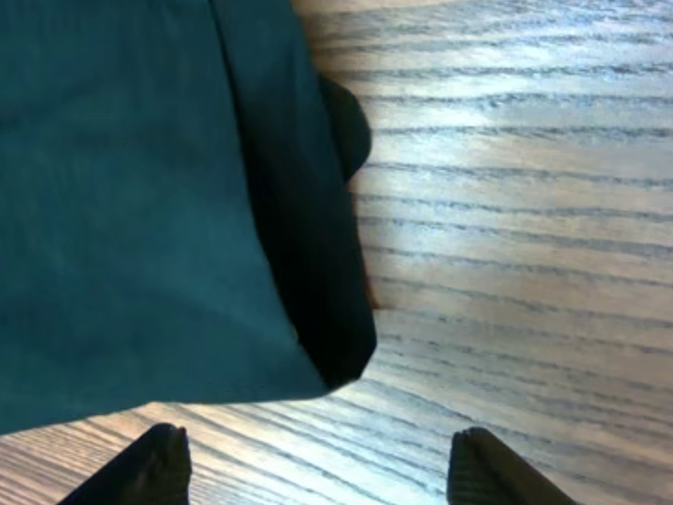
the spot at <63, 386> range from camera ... 20.6 cm.
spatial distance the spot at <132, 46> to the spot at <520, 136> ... 11.7 cm.
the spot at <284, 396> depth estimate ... 19.1 cm.
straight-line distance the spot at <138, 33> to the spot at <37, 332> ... 10.9 cm.
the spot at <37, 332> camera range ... 20.6 cm.
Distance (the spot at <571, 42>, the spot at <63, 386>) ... 19.5 cm.
